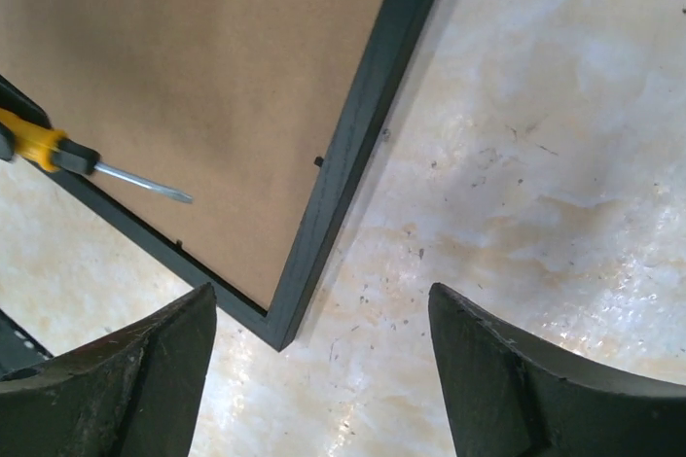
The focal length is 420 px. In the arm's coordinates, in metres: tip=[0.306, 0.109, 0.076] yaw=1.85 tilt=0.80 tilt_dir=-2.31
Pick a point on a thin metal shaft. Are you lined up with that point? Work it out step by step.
Thin metal shaft: pixel (131, 179)
Spot straight below the gripper: (388, 253)
Gap right in the picture ≈ -0.111 m
Gap up in the picture ≈ 0.035 m
Picture right, in the arm's axes = (cos(yaw), sin(yaw)) = (cos(1.85), sin(1.85)) = (-0.276, 0.961)
Picture up, in the arm's axes = (-sin(yaw), cos(yaw)) = (-0.961, -0.276)
Move = gap right × picture right + gap up × picture up = -0.111 × (-0.276, 0.961) + 0.035 × (-0.961, -0.276) = (-0.003, -0.116) m
Target = tip + move = (0.306, 0.109) + (-0.003, -0.116) = (0.303, -0.007) m
Distance to move = √((-0.003)² + (-0.116)²) = 0.116 m
Lined up (within 0.02 m)? 0.116 ≥ 0.02, so no
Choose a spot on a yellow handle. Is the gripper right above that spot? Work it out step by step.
Yellow handle: pixel (37, 139)
Spot straight below the gripper: (388, 253)
Gap right in the picture ≈ -0.133 m
Gap up in the picture ≈ 0.053 m
Picture right, in the arm's axes = (cos(yaw), sin(yaw)) = (cos(1.85), sin(1.85)) = (-0.276, 0.961)
Picture up, in the arm's axes = (-sin(yaw), cos(yaw)) = (-0.961, -0.276)
Move = gap right × picture right + gap up × picture up = -0.133 × (-0.276, 0.961) + 0.053 × (-0.961, -0.276) = (-0.014, -0.142) m
Target = tip + move = (0.306, 0.109) + (-0.014, -0.142) = (0.292, -0.033) m
Distance to move = √((-0.014)² + (-0.142)²) = 0.143 m
Lined up (within 0.02 m)? 0.143 ≥ 0.02, so no
